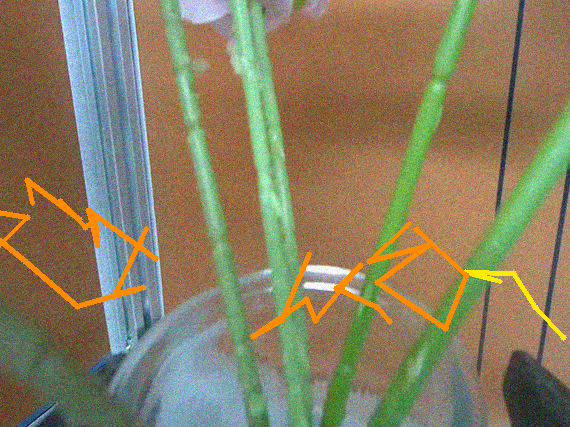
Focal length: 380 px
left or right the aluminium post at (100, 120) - left
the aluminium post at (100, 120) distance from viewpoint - 35.4 centimetres
